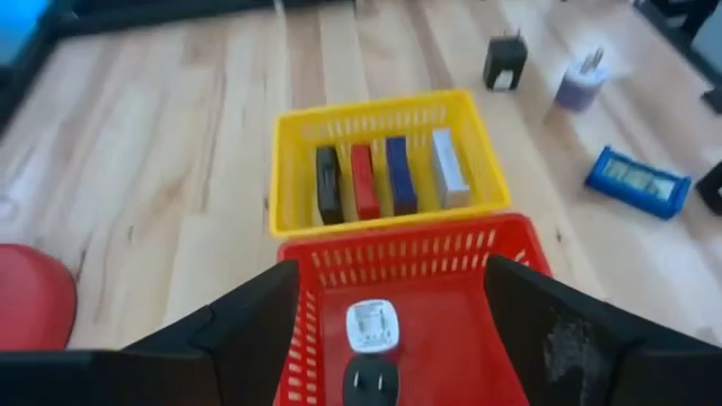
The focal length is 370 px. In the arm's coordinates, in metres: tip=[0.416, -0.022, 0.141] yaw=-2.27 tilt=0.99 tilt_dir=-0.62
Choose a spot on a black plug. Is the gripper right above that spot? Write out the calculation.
Black plug: pixel (370, 382)
Where the gripper would land: (407, 376)
Error right in the image ~ -0.019 m
Error up in the image ~ -0.010 m
Image right, in the arm's axes = (cos(yaw), sin(yaw)) = (cos(-2.27), sin(-2.27)) = (-0.644, -0.765)
Image up, in the arm's axes = (-sin(yaw), cos(yaw)) = (0.765, -0.644)
Move = error right * image right + error up * image up = -0.019 * (-0.644, -0.765) + (-0.010) * (0.765, -0.644) = (0.005, 0.021) m
Goal = tip + move = (0.416, -0.022) + (0.005, 0.021) = (0.421, -0.001) m
Length of the move = sqrt(0.005**2 + 0.021**2) = 0.022 m
Lined up (within 0.02 m)? 0.022 >= 0.02, so no
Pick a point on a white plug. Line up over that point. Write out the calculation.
White plug: pixel (370, 327)
Where the gripper would land: (407, 376)
Error right in the image ~ -0.019 m
Error up in the image ~ 0.019 m
Image right, in the arm's axes = (cos(yaw), sin(yaw)) = (cos(-2.27), sin(-2.27)) = (-0.644, -0.765)
Image up, in the arm's axes = (-sin(yaw), cos(yaw)) = (0.765, -0.644)
Move = error right * image right + error up * image up = -0.019 * (-0.644, -0.765) + 0.019 * (0.765, -0.644) = (0.027, 0.002) m
Goal = tip + move = (0.416, -0.022) + (0.027, 0.002) = (0.443, -0.020) m
Length of the move = sqrt(0.027**2 + 0.002**2) = 0.027 m
Lined up before the move (within 0.02 m)? 0.027 >= 0.02, so no
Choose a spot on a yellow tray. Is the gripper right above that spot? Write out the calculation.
Yellow tray: pixel (296, 133)
Where the gripper would land: (407, 376)
Error right in the image ~ -0.077 m
Error up in the image ~ 0.173 m
Image right, in the arm's axes = (cos(yaw), sin(yaw)) = (cos(-2.27), sin(-2.27)) = (-0.644, -0.765)
Image up, in the arm's axes = (-sin(yaw), cos(yaw)) = (0.765, -0.644)
Move = error right * image right + error up * image up = -0.077 * (-0.644, -0.765) + 0.173 * (0.765, -0.644) = (0.182, -0.053) m
Goal = tip + move = (0.416, -0.022) + (0.182, -0.053) = (0.598, -0.075) m
Length of the move = sqrt(0.182**2 + (-0.053)**2) = 0.190 m
Lined up (within 0.02 m)? 0.190 >= 0.02, so no
